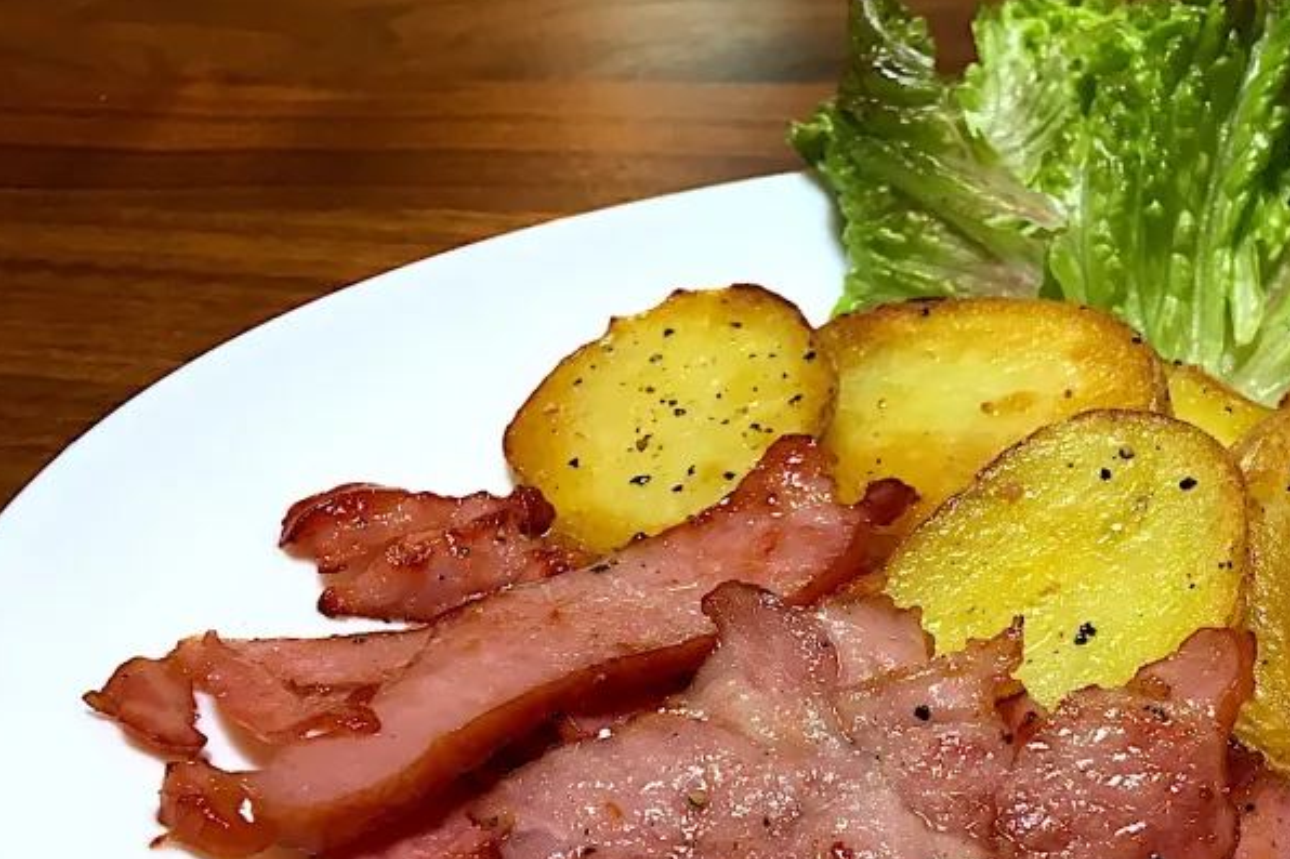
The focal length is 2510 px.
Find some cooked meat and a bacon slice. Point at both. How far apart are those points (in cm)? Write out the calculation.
Cooked meat: pixel (540, 658), depth ≈ 31.5 cm
Bacon slice: pixel (873, 795), depth ≈ 29.5 cm
Gap across the image ≈ 4.6 cm
Depth gap = 31.5 - 29.5 = 2.0 cm
Distance = √(gap across the image² + depth gap²) = √(4.6² + 2.0²) = 5.0 cm
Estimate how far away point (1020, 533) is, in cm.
33.9
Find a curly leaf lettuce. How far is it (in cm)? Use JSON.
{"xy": [1215, 161], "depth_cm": 42.5}
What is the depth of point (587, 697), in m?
0.316
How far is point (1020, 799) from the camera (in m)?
0.294
